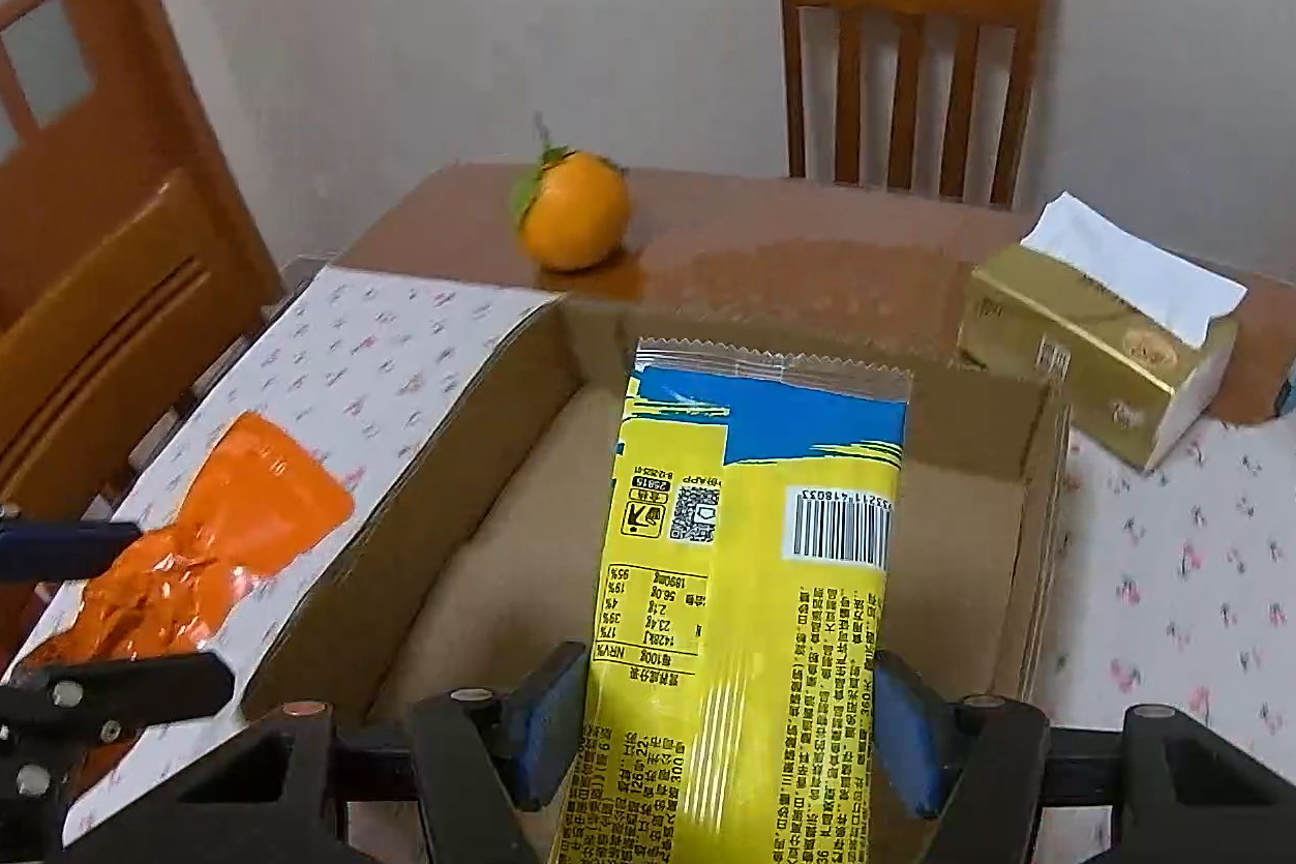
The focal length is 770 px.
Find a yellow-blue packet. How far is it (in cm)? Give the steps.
Pixel: (746, 592)
Endpoints: (594, 610), (879, 636)
Span in pixels = √((879 − 594)² + (636 − 610)²) = 286 px
Physical span ≈ 5.3 cm
Depth = focal length × physical span / span in pixels = 770 × 5.3 / 286 = 14.3 cm
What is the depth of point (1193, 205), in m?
1.011
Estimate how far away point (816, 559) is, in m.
0.146
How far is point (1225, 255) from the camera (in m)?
1.044
